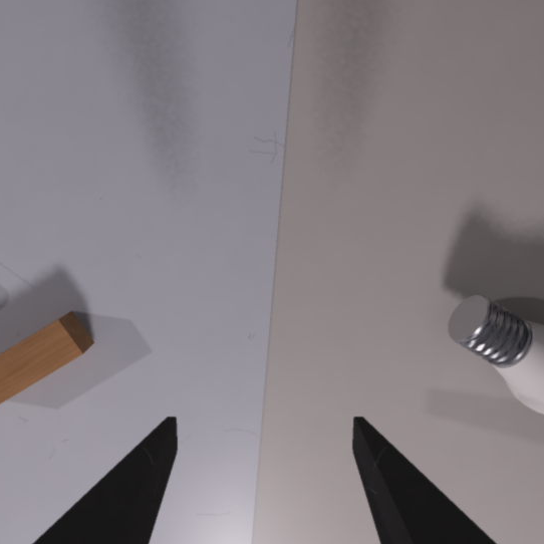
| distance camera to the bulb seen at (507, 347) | 18.7 centimetres |
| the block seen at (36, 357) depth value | 18.4 centimetres |
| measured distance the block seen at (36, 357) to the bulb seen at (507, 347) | 20.9 centimetres |
